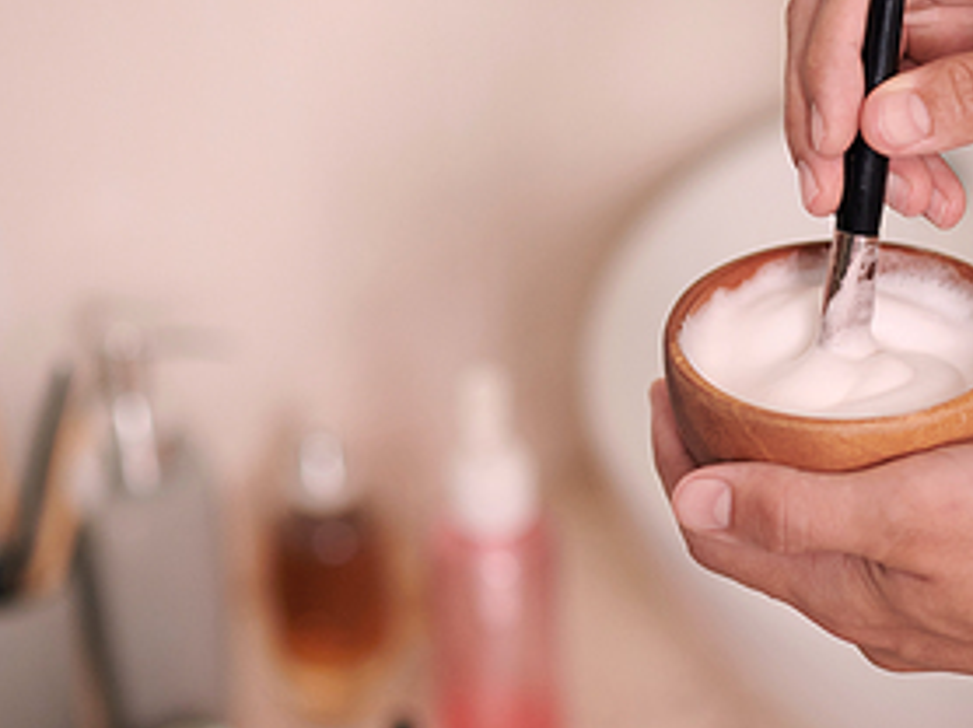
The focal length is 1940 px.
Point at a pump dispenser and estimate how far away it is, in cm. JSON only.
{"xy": [495, 638], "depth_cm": 80.0}
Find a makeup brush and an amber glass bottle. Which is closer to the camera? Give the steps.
Makeup brush: pixel (862, 183), depth ≈ 53.1 cm
Amber glass bottle: pixel (330, 582), depth ≈ 81.9 cm
Comparison: 53.1 < 81.9
Closer: makeup brush
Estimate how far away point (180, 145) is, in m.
0.771
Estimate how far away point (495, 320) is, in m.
0.900
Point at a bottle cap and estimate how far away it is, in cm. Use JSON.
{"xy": [491, 460], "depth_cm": 76.9}
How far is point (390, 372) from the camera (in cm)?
87.7
